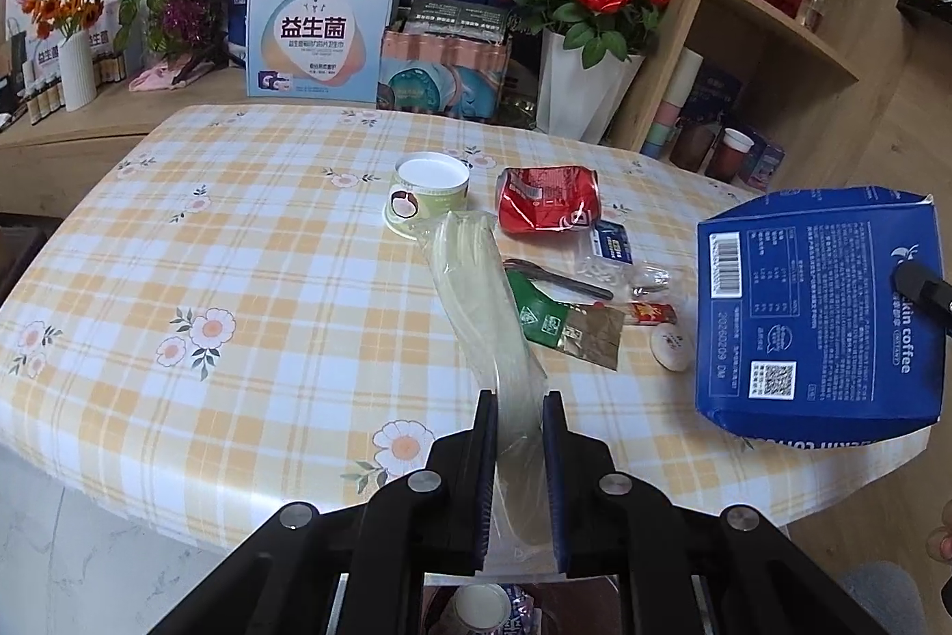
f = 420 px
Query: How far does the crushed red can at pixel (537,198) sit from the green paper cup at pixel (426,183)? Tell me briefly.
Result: 4.4 inches or so.
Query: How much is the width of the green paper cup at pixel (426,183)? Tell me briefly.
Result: Somewhere near 2.8 inches.
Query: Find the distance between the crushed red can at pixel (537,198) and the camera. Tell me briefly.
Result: Around 16.1 inches.
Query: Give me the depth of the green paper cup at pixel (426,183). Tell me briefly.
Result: 14.1 inches.
